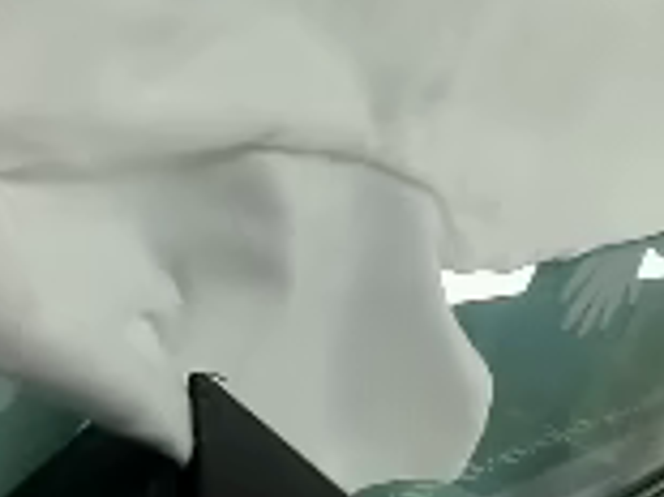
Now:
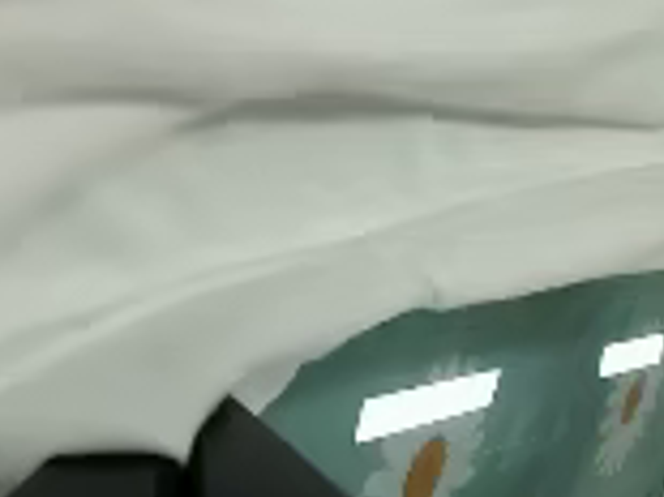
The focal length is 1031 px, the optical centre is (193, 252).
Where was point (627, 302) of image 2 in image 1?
out of view
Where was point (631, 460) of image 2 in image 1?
out of view
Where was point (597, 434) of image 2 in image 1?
out of view
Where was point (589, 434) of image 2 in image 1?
out of view
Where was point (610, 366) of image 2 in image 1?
out of view
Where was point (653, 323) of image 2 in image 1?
out of view
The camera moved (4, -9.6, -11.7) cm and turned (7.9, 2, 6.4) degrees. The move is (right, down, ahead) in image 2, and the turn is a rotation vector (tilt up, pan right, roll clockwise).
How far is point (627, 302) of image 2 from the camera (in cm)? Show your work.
Match in image 1: out of view, so can't triangulate
Depth ≈ 67.6 cm
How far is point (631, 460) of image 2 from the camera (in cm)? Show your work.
Match in image 1: out of view, so can't triangulate
Depth ≈ 77.3 cm
